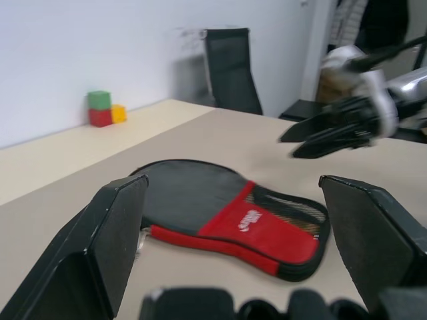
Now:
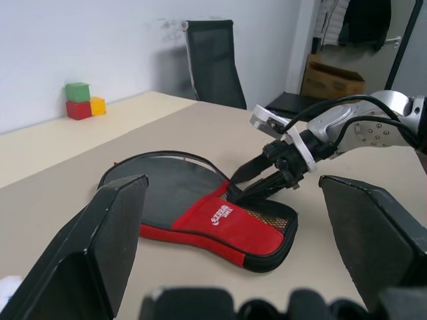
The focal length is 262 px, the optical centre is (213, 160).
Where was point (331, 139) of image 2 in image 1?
moved
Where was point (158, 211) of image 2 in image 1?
[183, 216]
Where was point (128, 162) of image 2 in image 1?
[150, 168]
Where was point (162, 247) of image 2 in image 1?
[189, 253]
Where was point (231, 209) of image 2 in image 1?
[259, 214]
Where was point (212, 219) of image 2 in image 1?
[240, 225]
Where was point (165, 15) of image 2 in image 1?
[183, 24]
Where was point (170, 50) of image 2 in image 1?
[188, 58]
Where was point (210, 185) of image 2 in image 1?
[235, 190]
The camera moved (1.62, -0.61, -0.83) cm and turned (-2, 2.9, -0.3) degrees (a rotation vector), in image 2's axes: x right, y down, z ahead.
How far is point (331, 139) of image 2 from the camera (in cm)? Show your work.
Same point in image 1: it moved, so can't triangulate
Depth by eye ≈ 33.0 cm
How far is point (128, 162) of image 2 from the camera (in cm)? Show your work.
Same point in image 1: (150, 168)
Lens distortion: small
Corrected for the turn = (150, 168) rotated by (2, -2.9, 0.3) degrees = (136, 159)
Disparity in x = 136 − 128 = 8 px, too small to triangulate
Depth by eye ≈ 42.0 cm
